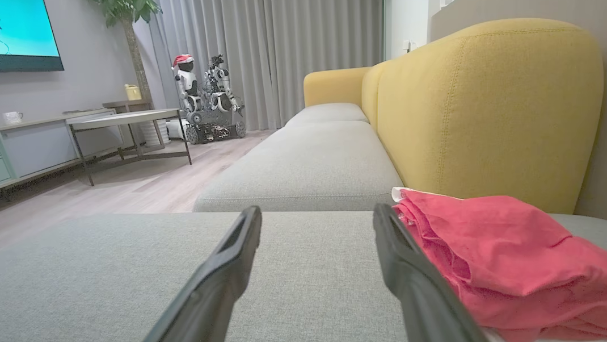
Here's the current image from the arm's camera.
Judge whether the side table at (x=125, y=120) lies more than 100 cm away from the camera.
Options: No | Yes
Yes
Judge whether pixel (x=147, y=145) lies more than 500 cm away from the camera.
Options: Yes | No
No
Judge whether pixel (x=597, y=118) lies more than 20 cm away from the camera.
Options: No | Yes
Yes
Judge whether pixel (x=446, y=238) lies more than 15 cm away from the camera.
Options: Yes | No
Yes
Judge whether pixel (x=138, y=270) lies more than 84 cm away from the camera.
Options: Yes | No
No
